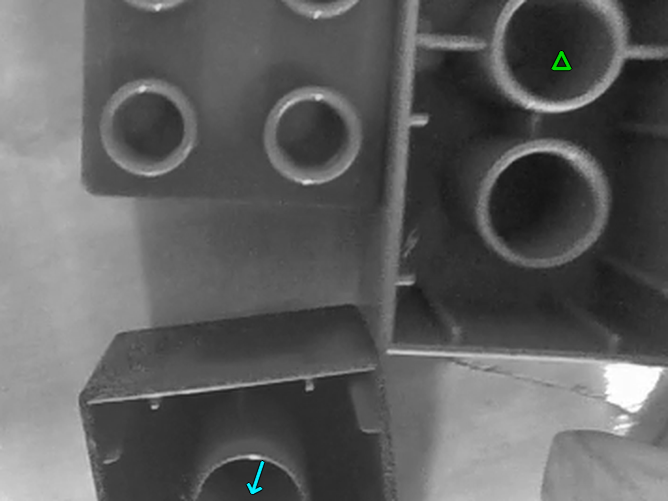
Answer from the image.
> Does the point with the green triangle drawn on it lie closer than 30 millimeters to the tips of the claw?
Nope
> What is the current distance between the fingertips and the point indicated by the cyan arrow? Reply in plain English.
Straight-line range from the fingertips to the point indicated by the cyan arrow: 11 millimeters.
